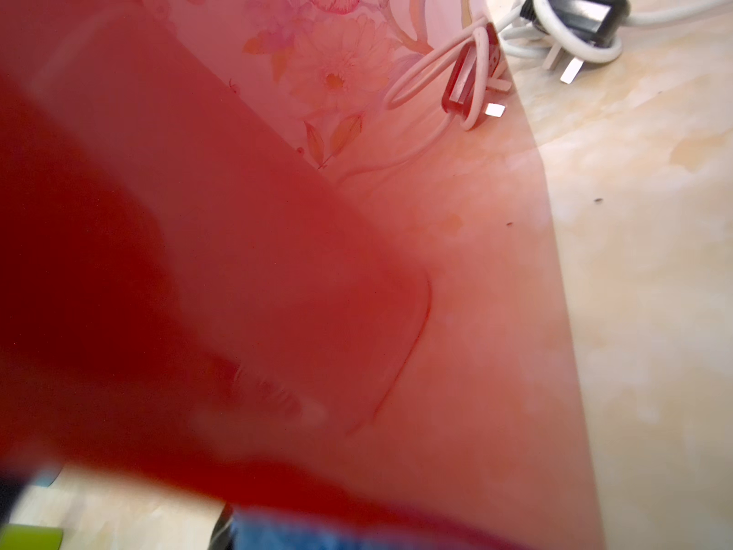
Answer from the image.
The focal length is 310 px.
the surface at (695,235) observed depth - 133 mm
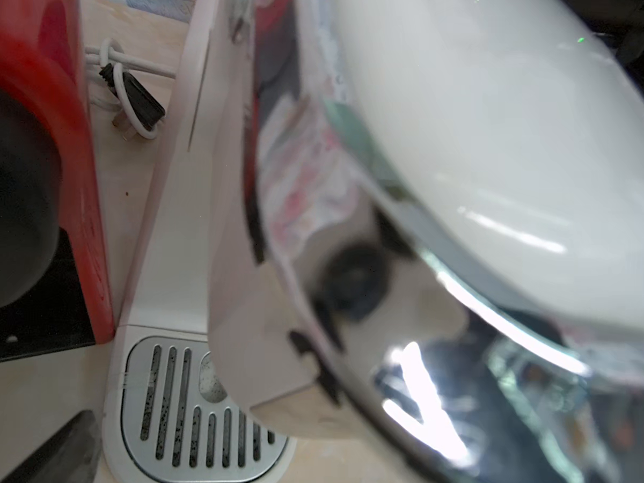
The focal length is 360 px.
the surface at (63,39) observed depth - 87 mm
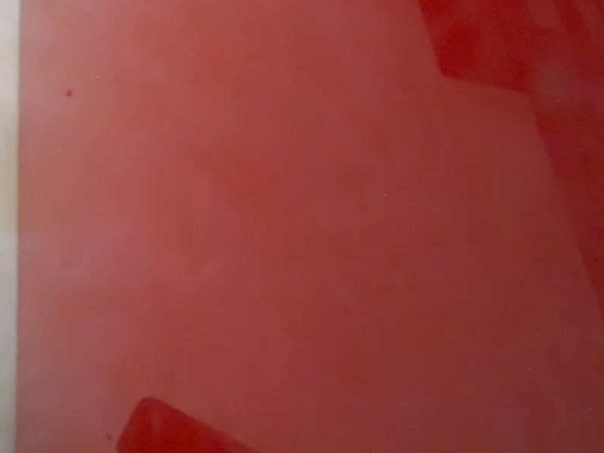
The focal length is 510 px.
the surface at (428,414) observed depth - 72 mm
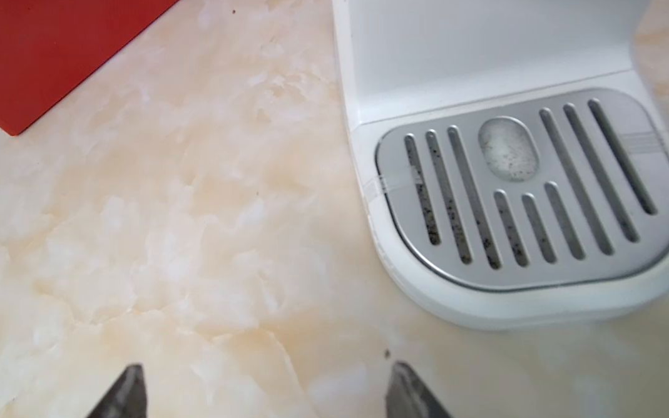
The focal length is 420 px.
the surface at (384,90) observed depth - 188 mm
